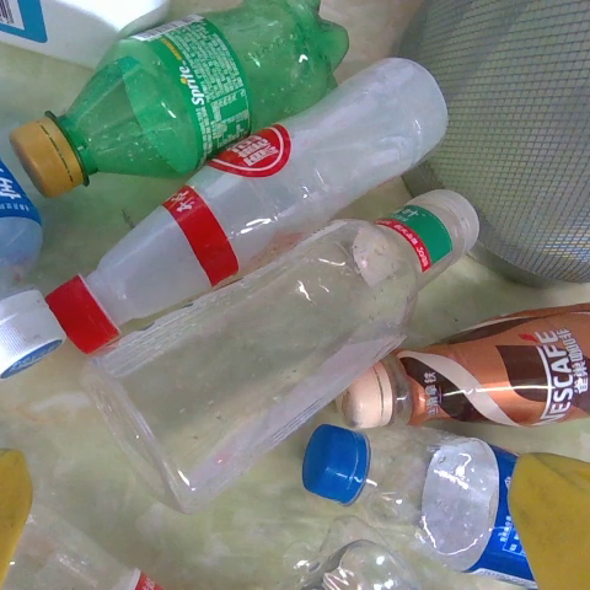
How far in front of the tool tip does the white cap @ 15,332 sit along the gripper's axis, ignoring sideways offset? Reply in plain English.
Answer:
6.8 centimeters more.
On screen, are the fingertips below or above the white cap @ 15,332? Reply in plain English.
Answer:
The fingertips appear below the white cap @ 15,332 in the picture.
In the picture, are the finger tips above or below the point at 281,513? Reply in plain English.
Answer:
The finger tips appear above the point at 281,513 in the picture.
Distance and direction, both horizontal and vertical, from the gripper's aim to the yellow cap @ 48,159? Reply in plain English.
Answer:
That's 8.7 centimeters to the left and 2.7 centimeters up.
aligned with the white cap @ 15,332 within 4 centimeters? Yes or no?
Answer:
no
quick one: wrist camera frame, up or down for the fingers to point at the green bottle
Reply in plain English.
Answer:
Head up to aim at the green bottle.
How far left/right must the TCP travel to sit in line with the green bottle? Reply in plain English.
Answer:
Probably 3.7 centimeters to the left.
